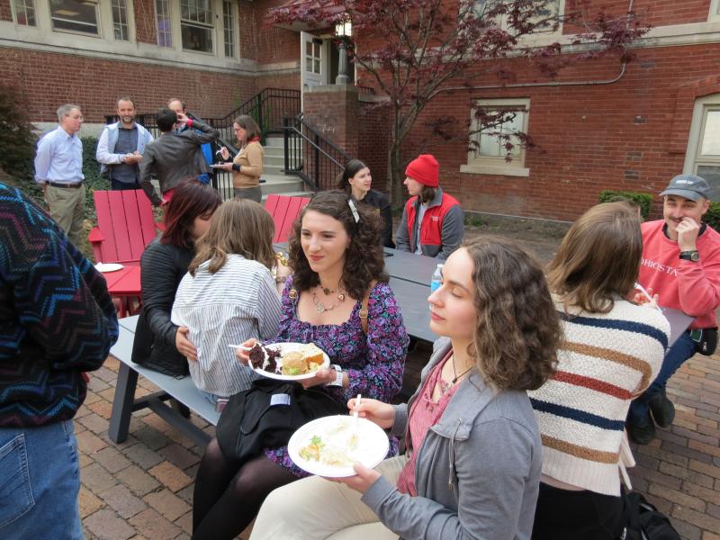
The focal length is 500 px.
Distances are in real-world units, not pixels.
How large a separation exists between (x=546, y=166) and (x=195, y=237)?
847cm

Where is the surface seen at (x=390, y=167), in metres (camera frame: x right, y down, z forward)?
(0.66, -2.22, 10.92)

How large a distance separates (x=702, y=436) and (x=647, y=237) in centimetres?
138

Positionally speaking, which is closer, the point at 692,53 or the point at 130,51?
the point at 692,53

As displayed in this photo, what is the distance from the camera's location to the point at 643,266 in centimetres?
318

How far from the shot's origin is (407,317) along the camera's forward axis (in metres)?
3.02

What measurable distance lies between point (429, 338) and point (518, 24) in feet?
25.3

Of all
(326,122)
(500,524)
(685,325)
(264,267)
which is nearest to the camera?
(500,524)

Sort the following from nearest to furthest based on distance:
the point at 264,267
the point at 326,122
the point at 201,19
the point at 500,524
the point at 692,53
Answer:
1. the point at 500,524
2. the point at 264,267
3. the point at 692,53
4. the point at 326,122
5. the point at 201,19

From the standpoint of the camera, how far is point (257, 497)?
1.92 metres

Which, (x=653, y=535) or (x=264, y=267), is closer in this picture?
(x=653, y=535)

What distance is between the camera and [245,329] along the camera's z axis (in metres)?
2.27

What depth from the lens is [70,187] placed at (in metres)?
6.30

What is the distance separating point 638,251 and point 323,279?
4.21 ft

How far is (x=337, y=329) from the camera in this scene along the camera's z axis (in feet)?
7.33

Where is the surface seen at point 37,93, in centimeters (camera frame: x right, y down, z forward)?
(-686, -376, 1067)

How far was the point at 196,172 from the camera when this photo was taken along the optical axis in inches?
246

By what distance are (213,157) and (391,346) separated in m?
7.23

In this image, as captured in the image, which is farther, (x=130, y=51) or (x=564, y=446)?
(x=130, y=51)

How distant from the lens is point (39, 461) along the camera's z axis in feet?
4.26

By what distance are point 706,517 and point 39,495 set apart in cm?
300

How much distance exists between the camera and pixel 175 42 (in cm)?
1289

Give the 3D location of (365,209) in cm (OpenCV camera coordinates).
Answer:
(3, -29, 241)
